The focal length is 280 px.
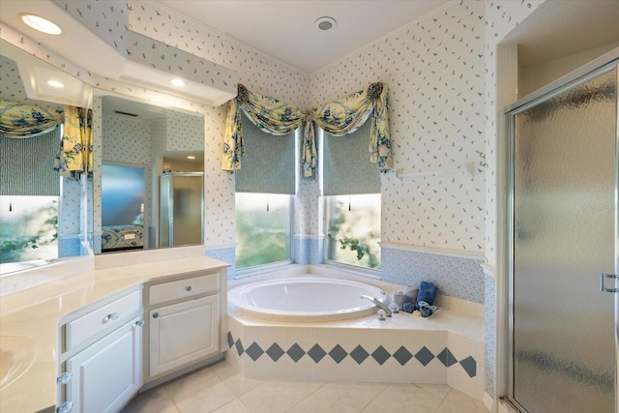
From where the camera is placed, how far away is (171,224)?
240 centimetres

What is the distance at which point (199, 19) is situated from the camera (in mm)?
2439

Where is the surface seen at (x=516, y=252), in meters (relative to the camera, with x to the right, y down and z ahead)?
(1.17, 0.26, 1.59)

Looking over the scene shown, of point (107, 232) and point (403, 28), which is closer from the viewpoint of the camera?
point (107, 232)

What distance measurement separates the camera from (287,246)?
3.40m

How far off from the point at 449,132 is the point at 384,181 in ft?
2.29

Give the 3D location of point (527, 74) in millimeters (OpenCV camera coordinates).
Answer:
(1423, -858, 1838)

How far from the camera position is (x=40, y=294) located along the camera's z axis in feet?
4.70

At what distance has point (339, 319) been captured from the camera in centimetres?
208

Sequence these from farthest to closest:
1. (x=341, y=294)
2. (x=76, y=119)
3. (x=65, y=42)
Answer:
(x=341, y=294) → (x=76, y=119) → (x=65, y=42)

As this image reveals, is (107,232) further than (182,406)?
Yes

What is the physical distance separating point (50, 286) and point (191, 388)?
3.53 feet

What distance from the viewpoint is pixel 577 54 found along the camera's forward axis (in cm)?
167

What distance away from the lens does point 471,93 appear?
2.15 m

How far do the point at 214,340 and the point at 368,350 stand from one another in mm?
1138

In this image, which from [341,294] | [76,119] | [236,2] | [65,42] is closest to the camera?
[65,42]

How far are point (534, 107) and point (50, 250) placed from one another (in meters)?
2.83

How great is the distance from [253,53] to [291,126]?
809 millimetres

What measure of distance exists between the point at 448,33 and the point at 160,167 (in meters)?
2.58

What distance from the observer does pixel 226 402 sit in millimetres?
1776

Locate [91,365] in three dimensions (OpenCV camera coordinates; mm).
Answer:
(-1078, 784, 1393)

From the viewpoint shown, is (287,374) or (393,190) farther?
(393,190)

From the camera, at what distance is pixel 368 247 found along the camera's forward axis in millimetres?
2971
